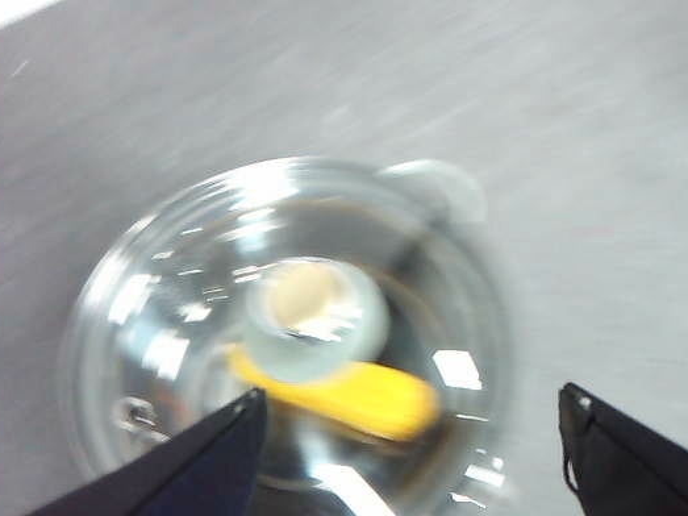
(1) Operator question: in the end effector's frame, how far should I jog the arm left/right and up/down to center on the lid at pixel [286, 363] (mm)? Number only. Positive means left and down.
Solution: (64, 71)
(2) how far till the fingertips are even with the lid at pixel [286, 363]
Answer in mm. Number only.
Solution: 153
